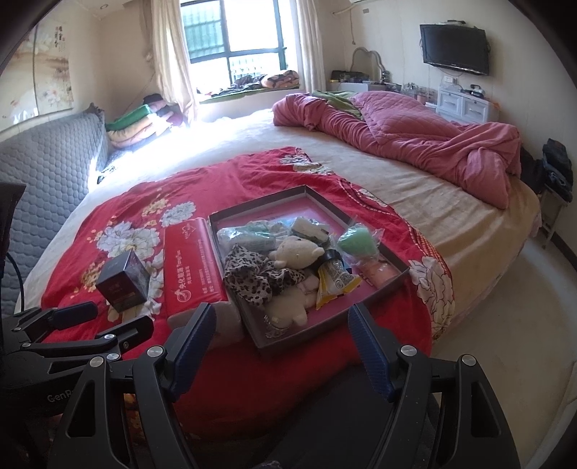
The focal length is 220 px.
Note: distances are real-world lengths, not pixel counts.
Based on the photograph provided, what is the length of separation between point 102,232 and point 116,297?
0.36 metres

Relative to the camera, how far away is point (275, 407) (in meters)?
0.21

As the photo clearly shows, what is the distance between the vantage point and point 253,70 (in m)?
2.73

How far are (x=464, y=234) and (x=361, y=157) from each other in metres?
0.46

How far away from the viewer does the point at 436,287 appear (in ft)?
0.91

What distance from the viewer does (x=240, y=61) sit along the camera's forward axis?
8.406 ft

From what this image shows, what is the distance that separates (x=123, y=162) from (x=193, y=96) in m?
1.46

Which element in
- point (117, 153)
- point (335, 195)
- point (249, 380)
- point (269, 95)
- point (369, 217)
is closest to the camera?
point (249, 380)

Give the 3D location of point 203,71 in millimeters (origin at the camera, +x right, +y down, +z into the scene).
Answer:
(-1224, -2672, 2445)

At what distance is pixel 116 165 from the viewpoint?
3.583ft

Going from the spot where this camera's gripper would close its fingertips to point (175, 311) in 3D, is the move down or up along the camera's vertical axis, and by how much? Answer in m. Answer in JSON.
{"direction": "down", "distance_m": 0.027}

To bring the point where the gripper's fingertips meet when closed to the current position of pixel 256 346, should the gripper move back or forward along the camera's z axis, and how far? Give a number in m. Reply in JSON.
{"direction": "forward", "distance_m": 0.084}

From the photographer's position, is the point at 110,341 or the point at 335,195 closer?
the point at 110,341

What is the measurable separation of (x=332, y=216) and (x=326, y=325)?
0.781 feet

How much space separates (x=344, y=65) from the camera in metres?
2.45

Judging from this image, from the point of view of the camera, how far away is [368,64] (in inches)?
95.57

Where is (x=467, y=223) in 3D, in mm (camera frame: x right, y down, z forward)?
(406, -52, 370)

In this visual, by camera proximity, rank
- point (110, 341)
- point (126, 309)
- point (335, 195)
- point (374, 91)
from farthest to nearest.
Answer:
point (374, 91) > point (335, 195) > point (126, 309) > point (110, 341)

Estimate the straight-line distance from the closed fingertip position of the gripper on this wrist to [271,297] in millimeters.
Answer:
109

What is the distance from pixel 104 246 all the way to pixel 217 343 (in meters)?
0.47

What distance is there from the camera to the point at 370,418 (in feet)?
0.51

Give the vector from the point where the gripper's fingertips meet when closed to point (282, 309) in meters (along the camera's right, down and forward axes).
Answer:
(-0.003, 0.031, 0.107)

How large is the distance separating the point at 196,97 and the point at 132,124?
1023 millimetres

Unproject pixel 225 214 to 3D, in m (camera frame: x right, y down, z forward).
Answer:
(-0.119, -0.065, 0.435)

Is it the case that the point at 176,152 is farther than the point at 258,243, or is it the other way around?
the point at 176,152

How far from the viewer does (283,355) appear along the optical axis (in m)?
0.24

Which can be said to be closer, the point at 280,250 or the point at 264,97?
the point at 280,250
